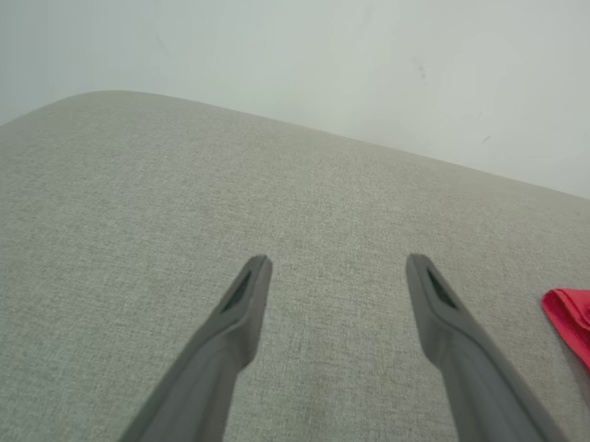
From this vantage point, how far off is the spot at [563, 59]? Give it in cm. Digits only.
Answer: 48.9
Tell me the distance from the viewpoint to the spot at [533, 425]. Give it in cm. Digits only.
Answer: 5.0
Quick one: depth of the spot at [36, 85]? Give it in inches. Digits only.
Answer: 25.9
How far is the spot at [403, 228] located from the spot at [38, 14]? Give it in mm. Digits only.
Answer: 699
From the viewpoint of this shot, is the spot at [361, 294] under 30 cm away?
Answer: yep
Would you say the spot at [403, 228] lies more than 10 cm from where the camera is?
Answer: yep
